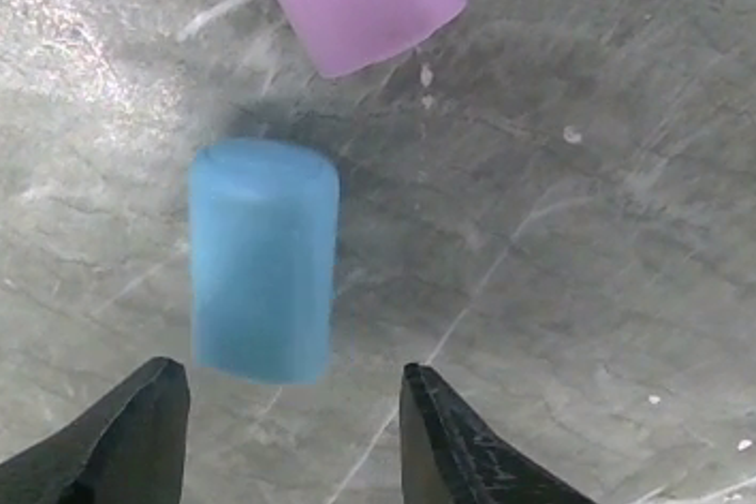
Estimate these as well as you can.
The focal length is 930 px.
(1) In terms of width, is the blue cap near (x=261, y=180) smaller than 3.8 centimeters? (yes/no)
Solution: yes
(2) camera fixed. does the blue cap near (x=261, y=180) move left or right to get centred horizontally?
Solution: right
